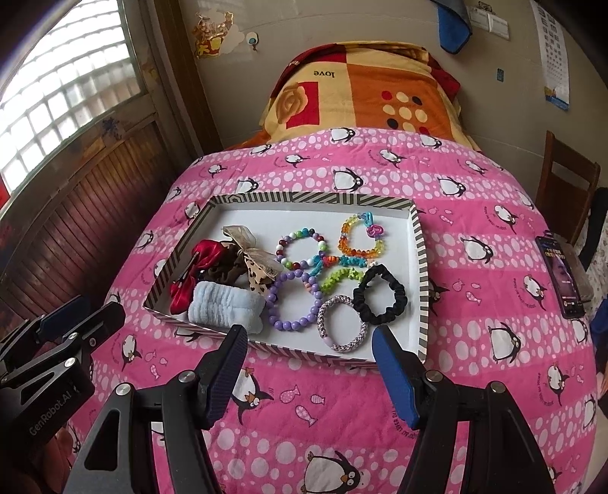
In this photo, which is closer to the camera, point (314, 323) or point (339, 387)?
point (339, 387)

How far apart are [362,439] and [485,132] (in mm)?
924

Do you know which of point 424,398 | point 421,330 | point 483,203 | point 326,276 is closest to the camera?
point 424,398

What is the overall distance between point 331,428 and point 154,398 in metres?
0.171

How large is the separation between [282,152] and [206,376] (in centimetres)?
48.7

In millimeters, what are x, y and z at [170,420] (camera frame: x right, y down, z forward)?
(-41, 45, 51)

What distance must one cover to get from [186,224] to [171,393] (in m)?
0.395

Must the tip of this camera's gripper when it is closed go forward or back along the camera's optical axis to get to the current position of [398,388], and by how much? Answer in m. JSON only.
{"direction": "back", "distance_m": 0.053}

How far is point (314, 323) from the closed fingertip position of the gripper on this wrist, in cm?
11.6

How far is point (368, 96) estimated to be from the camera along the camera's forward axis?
0.439 m

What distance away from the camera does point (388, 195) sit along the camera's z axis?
358mm

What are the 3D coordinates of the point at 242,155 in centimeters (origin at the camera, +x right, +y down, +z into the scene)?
(-15.0, -26.8, 49.0)

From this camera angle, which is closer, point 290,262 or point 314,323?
point 314,323

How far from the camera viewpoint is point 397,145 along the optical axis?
0.400m

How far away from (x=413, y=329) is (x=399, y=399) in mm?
163

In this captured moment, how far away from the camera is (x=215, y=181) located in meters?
0.442

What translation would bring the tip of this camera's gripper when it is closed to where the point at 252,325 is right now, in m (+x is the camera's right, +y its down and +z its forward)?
(-0.055, 0.020, 0.098)

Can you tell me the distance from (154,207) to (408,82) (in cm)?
78.7

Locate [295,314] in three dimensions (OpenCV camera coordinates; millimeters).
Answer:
(-12, 49, 253)

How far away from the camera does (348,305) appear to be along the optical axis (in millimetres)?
249

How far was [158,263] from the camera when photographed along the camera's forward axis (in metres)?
0.334

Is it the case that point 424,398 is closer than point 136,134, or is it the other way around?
point 424,398

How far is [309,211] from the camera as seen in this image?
1.153 ft

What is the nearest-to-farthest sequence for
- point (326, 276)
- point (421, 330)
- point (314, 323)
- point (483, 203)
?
point (421, 330)
point (314, 323)
point (326, 276)
point (483, 203)

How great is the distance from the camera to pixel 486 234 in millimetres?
280

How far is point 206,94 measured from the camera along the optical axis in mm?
603

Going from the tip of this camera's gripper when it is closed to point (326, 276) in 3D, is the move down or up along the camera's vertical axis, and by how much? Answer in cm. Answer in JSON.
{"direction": "up", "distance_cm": 2.9}
